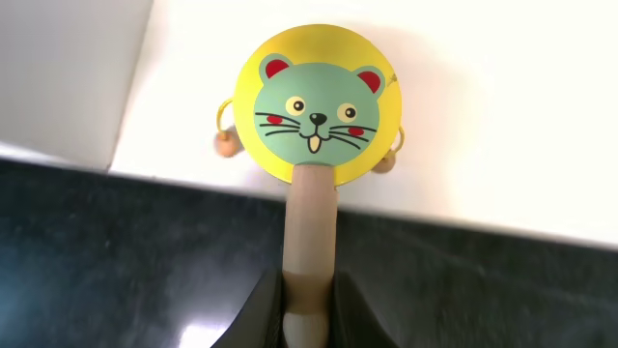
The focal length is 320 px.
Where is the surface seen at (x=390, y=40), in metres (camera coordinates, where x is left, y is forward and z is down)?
(-0.045, 0.170, -0.074)

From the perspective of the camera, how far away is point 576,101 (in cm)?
17.5

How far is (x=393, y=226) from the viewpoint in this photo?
6.58 inches

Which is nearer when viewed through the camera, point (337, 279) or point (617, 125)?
point (337, 279)

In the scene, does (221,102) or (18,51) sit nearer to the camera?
(18,51)

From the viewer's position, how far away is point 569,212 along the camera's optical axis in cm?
16.7

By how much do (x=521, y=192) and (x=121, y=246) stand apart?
0.687 ft

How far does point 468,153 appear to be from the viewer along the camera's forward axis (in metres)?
0.166

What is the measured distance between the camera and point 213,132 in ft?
0.511

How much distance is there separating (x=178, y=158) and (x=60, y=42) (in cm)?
6.2

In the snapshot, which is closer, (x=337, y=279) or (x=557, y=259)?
(x=337, y=279)

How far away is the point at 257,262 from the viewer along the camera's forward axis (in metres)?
0.161

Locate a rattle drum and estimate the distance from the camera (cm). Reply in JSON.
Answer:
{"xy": [314, 116], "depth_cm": 9.1}

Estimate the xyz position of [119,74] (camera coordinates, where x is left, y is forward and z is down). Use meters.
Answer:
(0.086, 0.144, -0.047)

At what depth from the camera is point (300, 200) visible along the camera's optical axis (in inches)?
3.43

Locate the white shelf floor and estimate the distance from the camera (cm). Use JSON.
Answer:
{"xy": [502, 127], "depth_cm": 16.9}

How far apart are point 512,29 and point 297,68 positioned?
0.153 metres

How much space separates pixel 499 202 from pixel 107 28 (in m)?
0.202

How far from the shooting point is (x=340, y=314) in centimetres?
6.8
